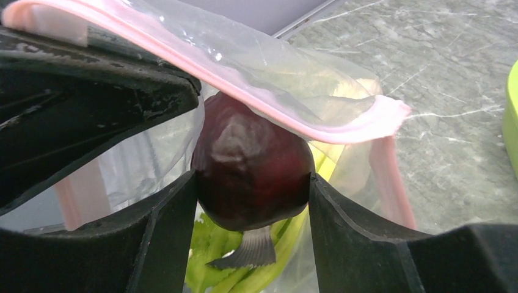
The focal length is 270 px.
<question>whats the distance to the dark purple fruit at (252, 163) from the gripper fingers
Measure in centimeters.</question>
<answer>That's about 2 cm.</answer>
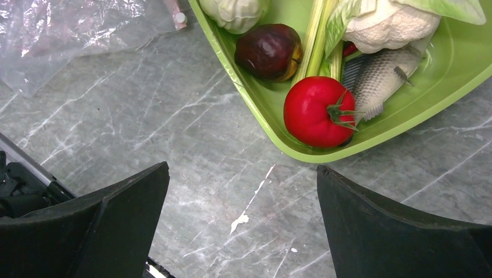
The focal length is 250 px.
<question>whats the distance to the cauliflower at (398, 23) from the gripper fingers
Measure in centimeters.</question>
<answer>That's about 21 cm.</answer>
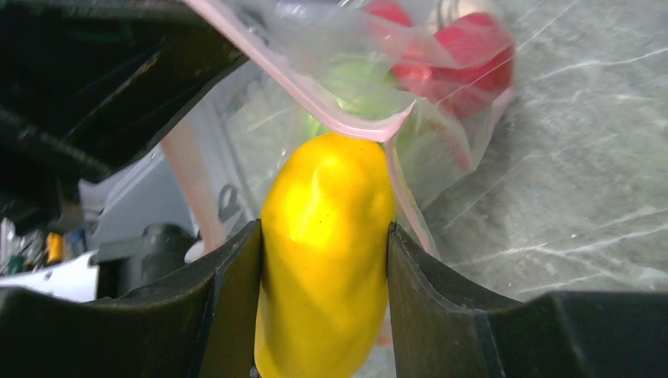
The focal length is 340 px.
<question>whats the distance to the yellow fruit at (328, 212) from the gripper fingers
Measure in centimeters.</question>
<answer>That's about 3 cm.</answer>
